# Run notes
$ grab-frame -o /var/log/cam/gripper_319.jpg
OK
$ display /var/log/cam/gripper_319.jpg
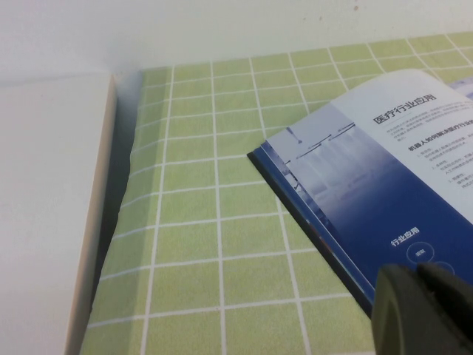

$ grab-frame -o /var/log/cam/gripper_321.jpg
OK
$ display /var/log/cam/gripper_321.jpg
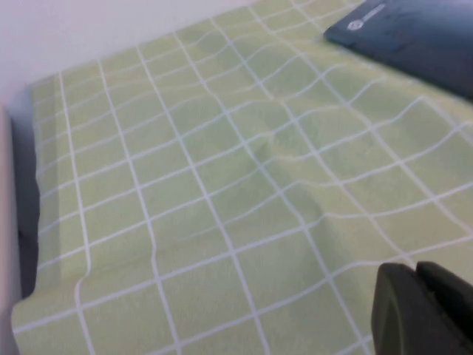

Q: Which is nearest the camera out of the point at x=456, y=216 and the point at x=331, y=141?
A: The point at x=456, y=216
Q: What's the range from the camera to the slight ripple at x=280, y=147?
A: 408mm
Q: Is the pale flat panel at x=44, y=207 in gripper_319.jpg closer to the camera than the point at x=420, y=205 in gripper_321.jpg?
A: No
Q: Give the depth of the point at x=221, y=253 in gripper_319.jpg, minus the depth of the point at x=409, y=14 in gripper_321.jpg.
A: -158mm
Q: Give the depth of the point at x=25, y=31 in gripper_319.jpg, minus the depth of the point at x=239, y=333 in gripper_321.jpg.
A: 327mm
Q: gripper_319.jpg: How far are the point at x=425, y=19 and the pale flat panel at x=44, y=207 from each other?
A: 560mm
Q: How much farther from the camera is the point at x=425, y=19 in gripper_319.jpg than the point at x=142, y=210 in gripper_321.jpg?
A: 251mm
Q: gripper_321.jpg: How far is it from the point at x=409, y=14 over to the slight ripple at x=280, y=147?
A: 244mm
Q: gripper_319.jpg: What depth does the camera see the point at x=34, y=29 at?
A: 607mm
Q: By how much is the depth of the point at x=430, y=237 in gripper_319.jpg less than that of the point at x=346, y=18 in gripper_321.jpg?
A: 215mm
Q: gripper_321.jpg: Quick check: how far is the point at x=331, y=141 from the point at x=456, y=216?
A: 123mm
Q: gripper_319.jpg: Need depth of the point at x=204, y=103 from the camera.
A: 550mm
